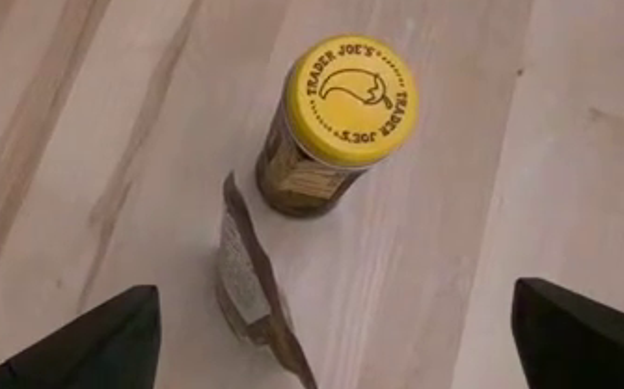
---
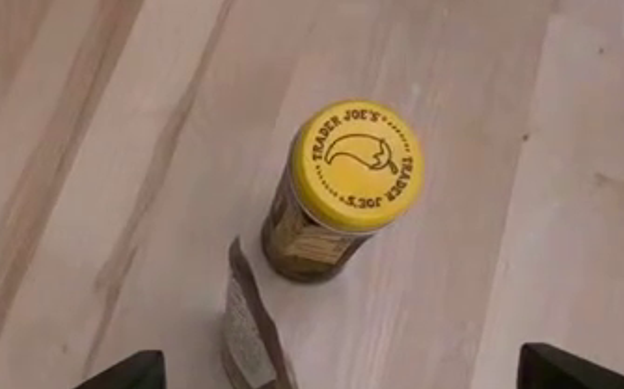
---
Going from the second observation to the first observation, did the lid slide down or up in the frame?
up
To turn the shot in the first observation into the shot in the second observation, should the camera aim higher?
yes
